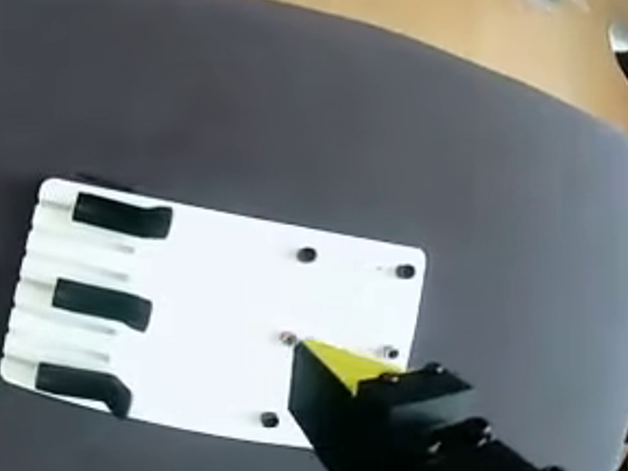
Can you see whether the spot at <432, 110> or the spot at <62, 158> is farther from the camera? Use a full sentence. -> For the spot at <432, 110> versus the spot at <62, 158>, the deeper object is the spot at <432, 110>.
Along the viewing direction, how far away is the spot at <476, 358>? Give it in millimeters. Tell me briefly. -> The spot at <476, 358> is at a depth of 370 mm.
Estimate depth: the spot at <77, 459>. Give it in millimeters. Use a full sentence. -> Relative to the camera, the spot at <77, 459> sits at a depth of 281 mm.
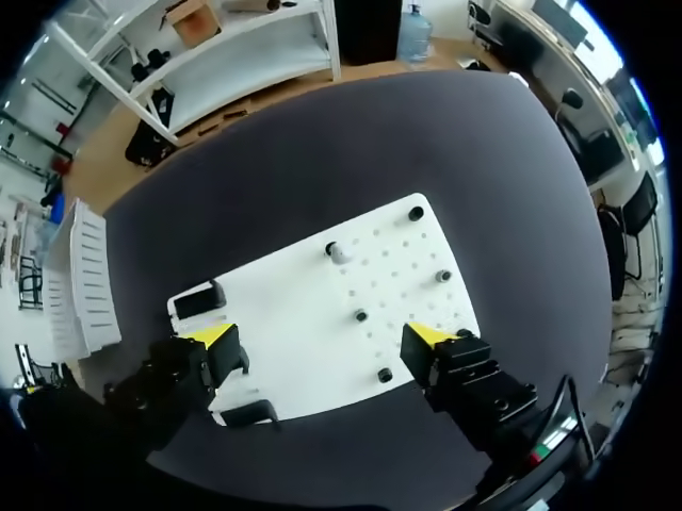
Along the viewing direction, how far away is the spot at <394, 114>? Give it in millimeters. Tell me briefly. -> The spot at <394, 114> is at a depth of 222 mm.
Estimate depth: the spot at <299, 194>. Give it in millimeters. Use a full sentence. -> Relative to the camera, the spot at <299, 194> sits at a depth of 216 mm.
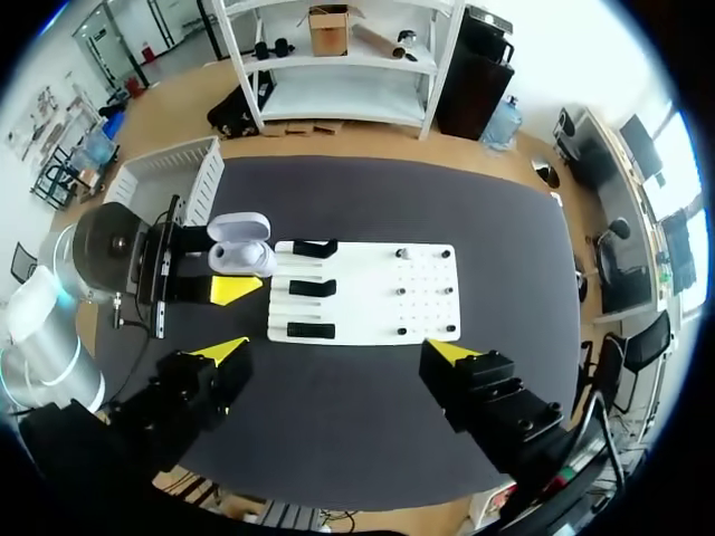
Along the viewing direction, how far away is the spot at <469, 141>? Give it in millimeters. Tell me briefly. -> The spot at <469, 141> is at a depth of 1424 mm.
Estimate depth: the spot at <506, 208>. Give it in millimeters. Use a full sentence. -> Relative to the camera, the spot at <506, 208> sits at a depth of 404 mm.
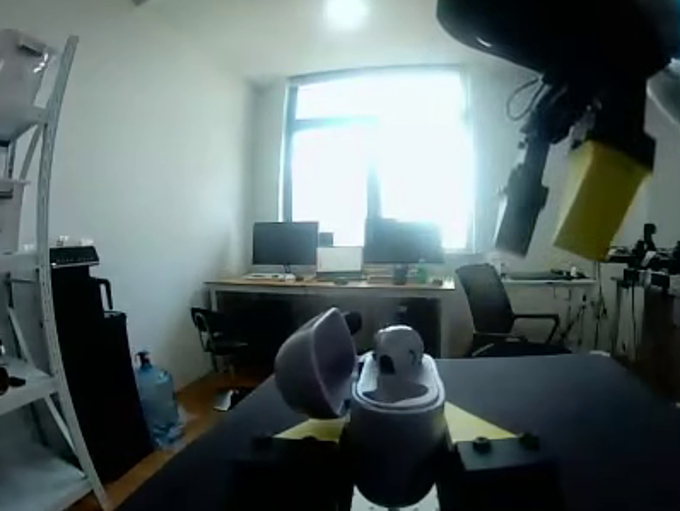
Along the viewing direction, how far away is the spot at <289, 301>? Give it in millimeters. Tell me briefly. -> The spot at <289, 301> is at a depth of 2635 mm.
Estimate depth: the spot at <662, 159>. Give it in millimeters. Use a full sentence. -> Relative to the camera, the spot at <662, 159> sits at a depth of 1743 mm.
